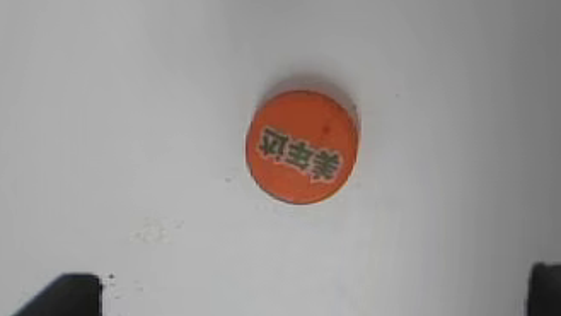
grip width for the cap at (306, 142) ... 29 mm.
